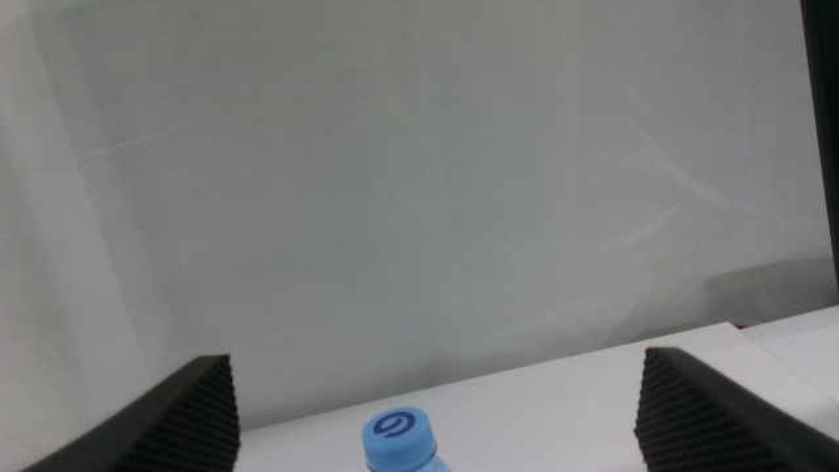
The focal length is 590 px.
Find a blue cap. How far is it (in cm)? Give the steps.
Pixel: (391, 454)
Opposite edges: (365, 447), (433, 434)
Span in pixels = sqrt((433 - 365)**2 + (447 - 434)**2) = 69 px
True span ~ 3.1 cm
Distance from the camera = focal length * true span / span in pixels = 590 * 3.1 / 69 = 26.5 cm
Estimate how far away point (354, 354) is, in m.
0.618
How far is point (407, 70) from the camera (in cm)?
54.2
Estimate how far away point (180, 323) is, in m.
0.596
